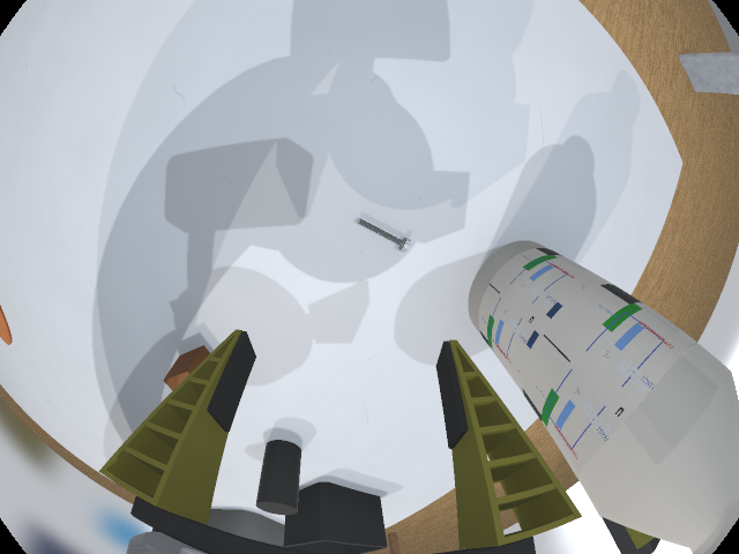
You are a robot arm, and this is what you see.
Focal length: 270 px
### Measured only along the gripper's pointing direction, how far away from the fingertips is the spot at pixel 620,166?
97 mm

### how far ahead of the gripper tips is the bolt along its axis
60 mm

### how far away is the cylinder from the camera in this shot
158 mm

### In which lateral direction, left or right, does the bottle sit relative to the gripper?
Right

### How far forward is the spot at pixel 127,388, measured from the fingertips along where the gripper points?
15 mm

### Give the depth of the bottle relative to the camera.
54 mm

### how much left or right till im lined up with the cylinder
57 mm to the left

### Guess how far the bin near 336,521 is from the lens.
189 mm

